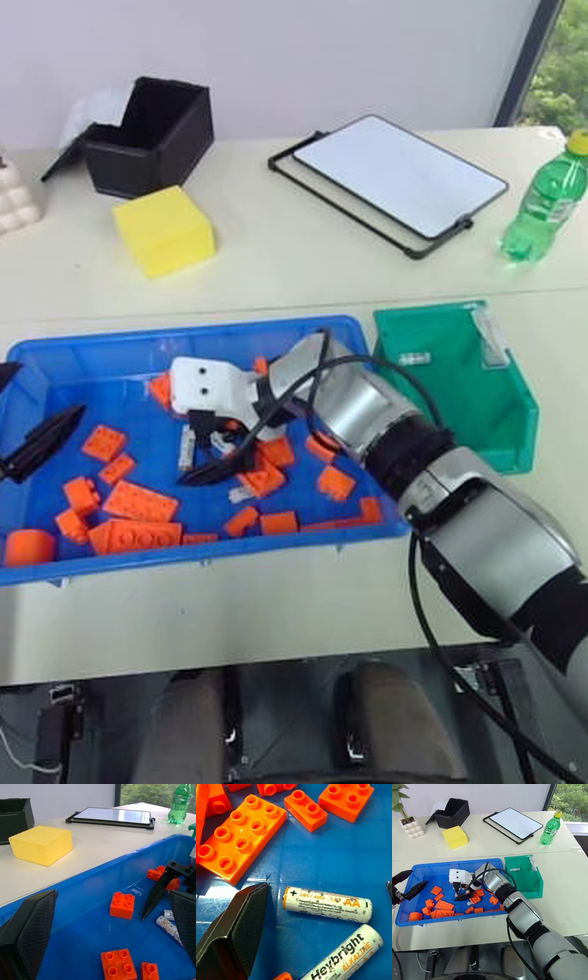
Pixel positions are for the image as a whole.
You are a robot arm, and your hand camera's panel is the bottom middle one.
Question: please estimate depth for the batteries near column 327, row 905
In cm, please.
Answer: Close to 9.4 centimeters.

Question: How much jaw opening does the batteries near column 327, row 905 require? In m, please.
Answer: roughly 0.013 meters

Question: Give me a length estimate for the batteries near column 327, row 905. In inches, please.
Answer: I'd guess 1.9 inches.

